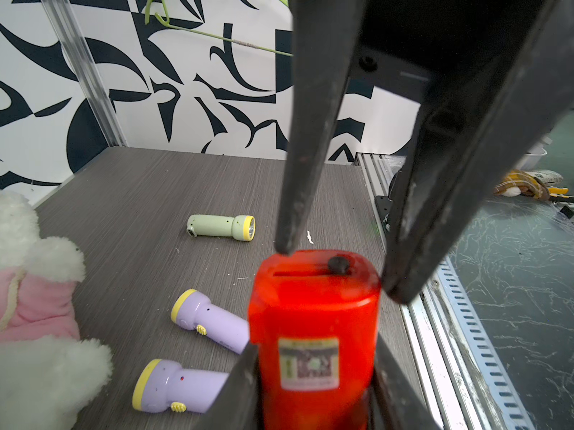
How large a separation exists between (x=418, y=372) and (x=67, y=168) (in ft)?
2.781

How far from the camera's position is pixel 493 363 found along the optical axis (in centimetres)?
33.0

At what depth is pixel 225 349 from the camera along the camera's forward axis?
349 millimetres

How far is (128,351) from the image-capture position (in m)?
0.350

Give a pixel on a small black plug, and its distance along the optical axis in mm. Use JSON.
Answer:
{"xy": [339, 264], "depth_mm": 72}

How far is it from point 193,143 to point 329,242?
54.8cm

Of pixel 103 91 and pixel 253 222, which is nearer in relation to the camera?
pixel 253 222

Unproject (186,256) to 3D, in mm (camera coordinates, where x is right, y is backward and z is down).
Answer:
(-181, -464, 70)

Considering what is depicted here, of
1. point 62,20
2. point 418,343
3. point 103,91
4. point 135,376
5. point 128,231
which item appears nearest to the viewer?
point 135,376

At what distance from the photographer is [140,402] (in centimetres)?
27.5

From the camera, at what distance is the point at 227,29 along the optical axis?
58.4cm

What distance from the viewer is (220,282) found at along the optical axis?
0.426m

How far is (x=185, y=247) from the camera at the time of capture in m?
0.479

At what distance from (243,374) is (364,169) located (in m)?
0.693

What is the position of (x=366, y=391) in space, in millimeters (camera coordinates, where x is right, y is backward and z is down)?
(24, -71, 49)

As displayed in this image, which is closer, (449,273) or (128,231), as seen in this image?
(449,273)

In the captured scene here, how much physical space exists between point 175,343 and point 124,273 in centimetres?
16.1

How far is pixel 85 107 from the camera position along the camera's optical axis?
68.5cm
